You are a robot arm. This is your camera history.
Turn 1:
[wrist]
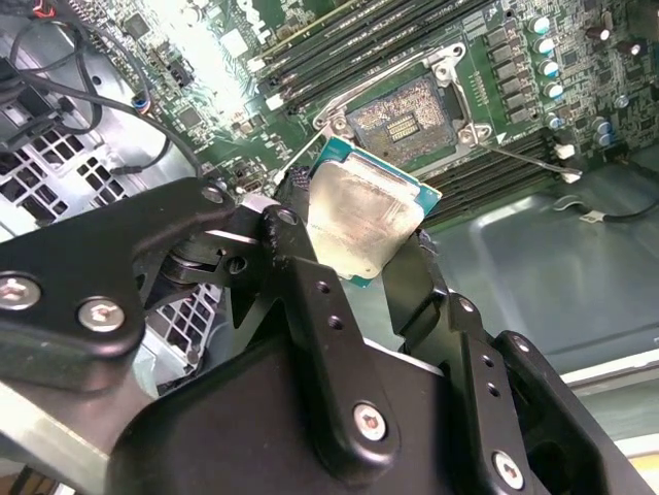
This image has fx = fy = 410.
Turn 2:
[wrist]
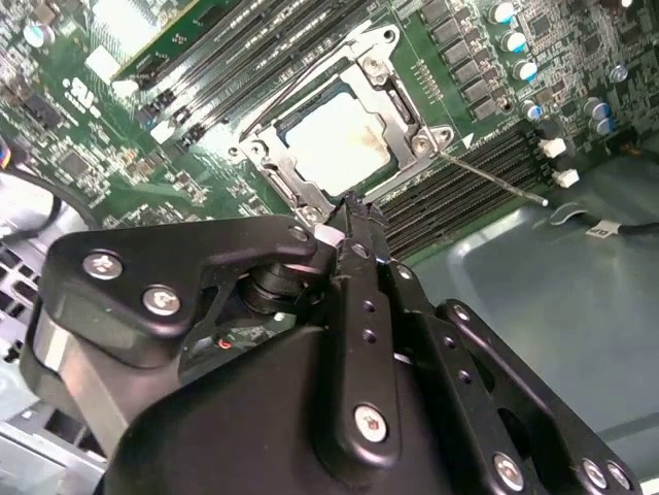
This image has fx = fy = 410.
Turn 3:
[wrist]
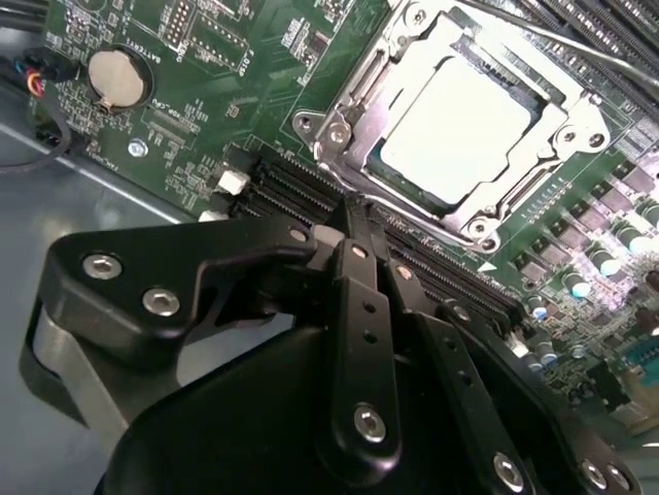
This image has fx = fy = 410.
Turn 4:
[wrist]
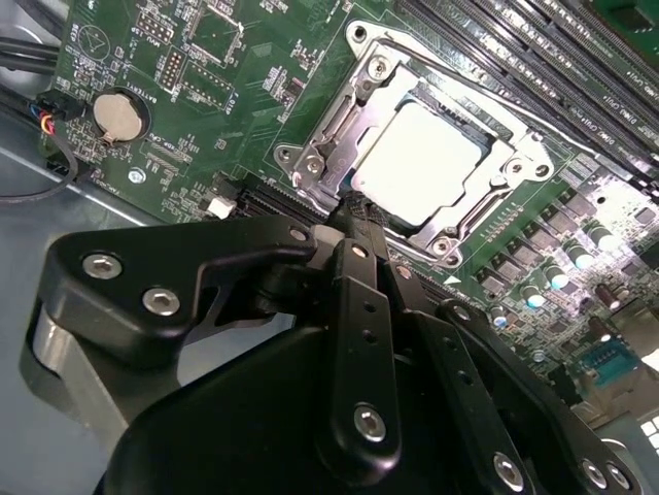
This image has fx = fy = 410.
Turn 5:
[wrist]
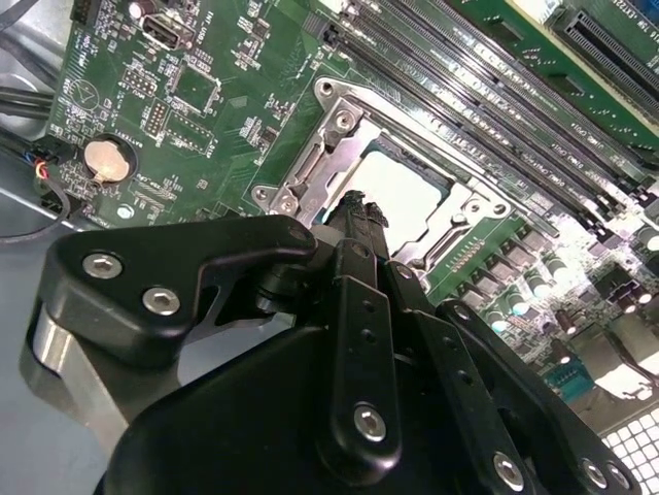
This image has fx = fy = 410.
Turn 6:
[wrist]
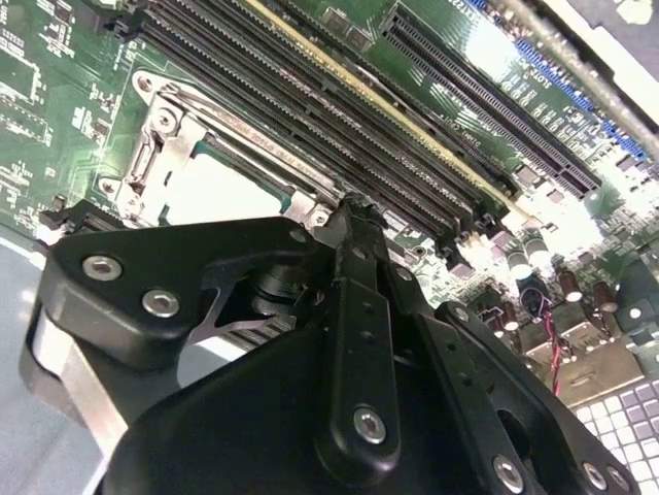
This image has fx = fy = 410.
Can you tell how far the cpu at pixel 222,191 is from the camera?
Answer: 163 mm.
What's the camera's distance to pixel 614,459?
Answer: 83 mm.
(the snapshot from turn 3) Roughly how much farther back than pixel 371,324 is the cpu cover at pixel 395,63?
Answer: 51 mm.
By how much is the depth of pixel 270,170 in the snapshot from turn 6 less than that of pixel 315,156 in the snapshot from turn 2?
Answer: 48 mm.
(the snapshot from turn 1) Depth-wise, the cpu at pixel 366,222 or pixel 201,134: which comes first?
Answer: The cpu at pixel 366,222.
